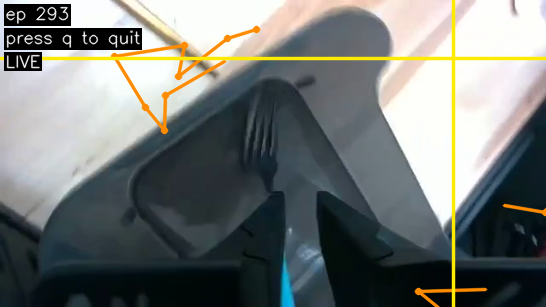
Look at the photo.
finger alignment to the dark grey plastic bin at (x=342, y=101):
0.04 m right; 0.02 m up
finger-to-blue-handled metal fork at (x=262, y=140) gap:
0.08 m
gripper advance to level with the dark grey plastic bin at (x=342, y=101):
0.10 m
